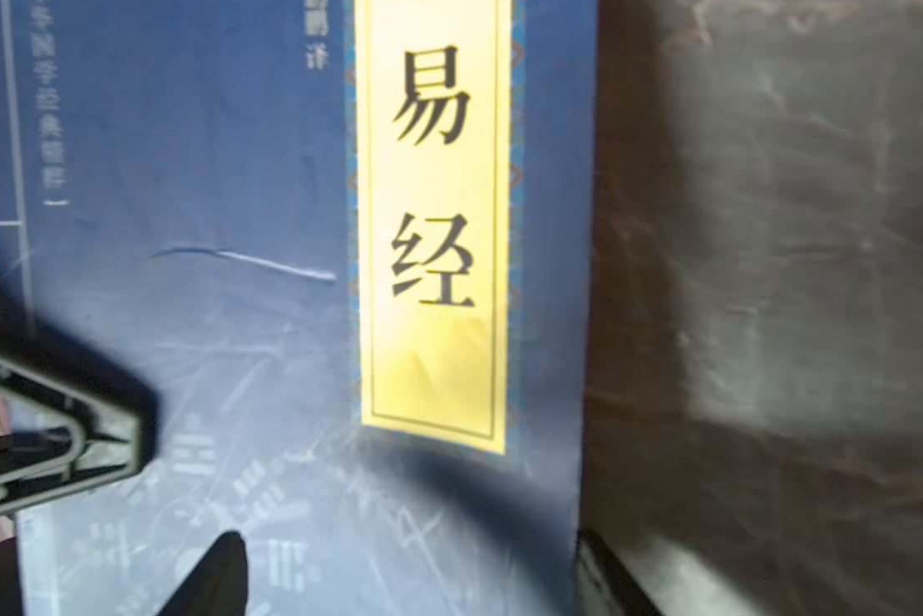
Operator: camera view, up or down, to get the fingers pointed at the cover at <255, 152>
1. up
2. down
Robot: 1
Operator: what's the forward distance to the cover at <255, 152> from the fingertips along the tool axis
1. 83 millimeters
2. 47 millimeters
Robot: 2
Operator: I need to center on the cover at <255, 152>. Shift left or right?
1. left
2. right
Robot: 1
